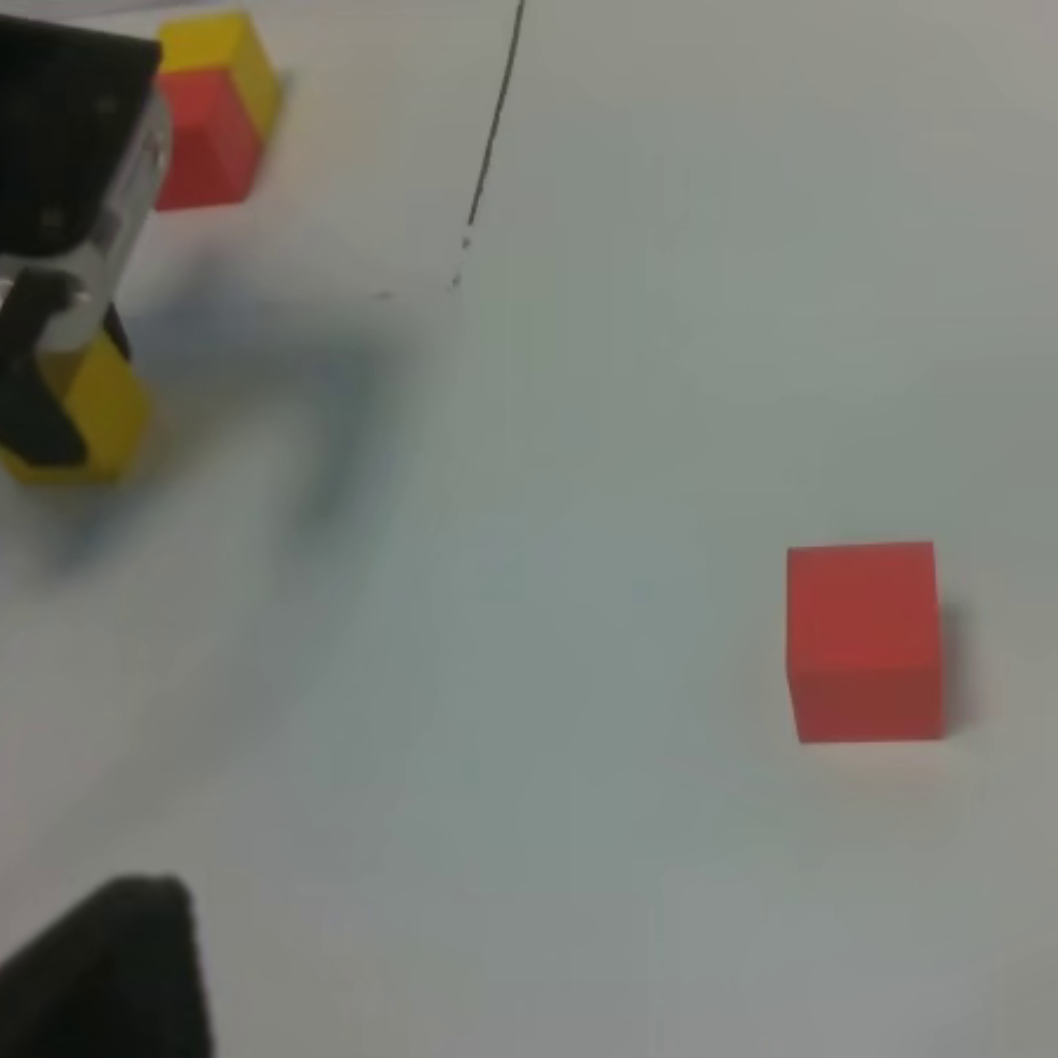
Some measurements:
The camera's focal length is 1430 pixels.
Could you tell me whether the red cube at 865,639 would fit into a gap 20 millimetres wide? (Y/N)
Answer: N.
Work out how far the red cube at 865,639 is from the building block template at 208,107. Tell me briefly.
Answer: roughly 356 millimetres
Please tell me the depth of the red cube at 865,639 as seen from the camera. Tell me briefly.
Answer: Roughly 373 millimetres.
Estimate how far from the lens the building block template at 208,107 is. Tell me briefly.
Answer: 564 millimetres.
